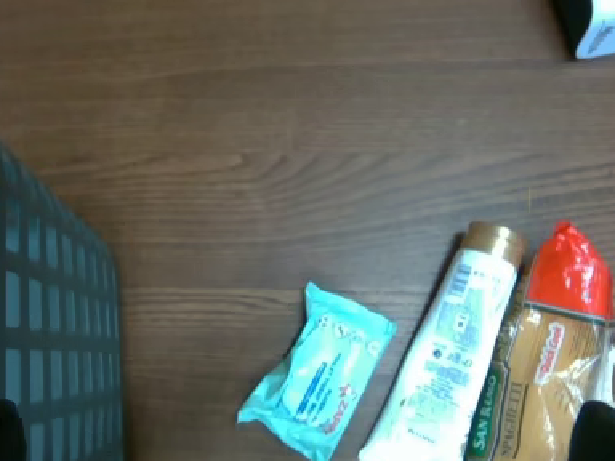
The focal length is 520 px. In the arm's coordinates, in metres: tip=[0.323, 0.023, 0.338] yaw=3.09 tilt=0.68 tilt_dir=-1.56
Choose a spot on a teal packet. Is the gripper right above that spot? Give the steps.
Teal packet: at (303, 399)
Spot straight below the gripper: (305, 382)
Error right in the image ≈ -0.001 m
Error up in the image ≈ -0.013 m
Image right, in the arm's axes = (cos(yaw), sin(yaw)) = (cos(3.09), sin(3.09)) = (-0.999, 0.052)
Image up, in the arm's axes = (-sin(yaw), cos(yaw)) = (-0.052, -0.999)
Move = error right · image right + error up · image up = -0.001 · (-0.999, 0.052) + (-0.013) · (-0.052, -0.999) = (0.002, 0.013) m
Goal = tip + move = (0.323, 0.023) + (0.002, 0.013) = (0.325, 0.036) m
Length of the move = √(0.002² + 0.013²) = 0.013 m
Lined up (within 0.02 m)? 0.013 < 0.02, so yes
